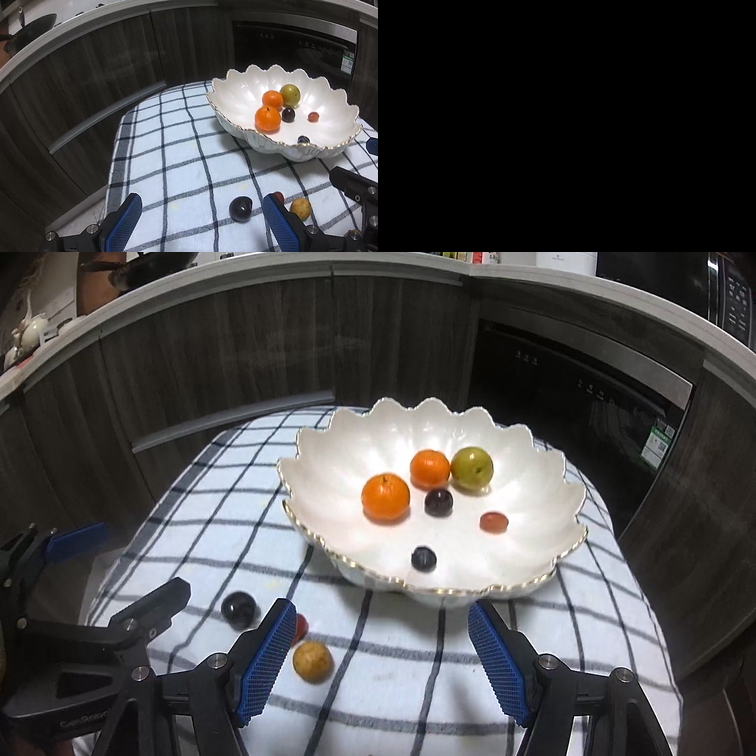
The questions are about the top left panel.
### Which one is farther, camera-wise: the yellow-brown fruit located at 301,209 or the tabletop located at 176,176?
tabletop

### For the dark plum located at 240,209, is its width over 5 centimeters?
nope

